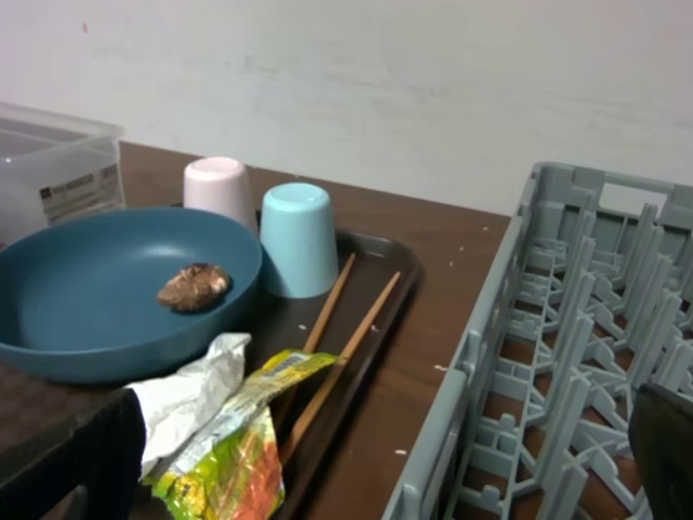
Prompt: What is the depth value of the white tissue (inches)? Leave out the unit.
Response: 10.5

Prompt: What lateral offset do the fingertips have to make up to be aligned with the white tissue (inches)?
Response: left by 4.6

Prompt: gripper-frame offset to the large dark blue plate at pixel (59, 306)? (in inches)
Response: left by 10.4, down by 4.8 and forward by 9.9

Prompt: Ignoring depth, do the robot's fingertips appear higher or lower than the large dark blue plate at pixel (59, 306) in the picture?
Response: lower

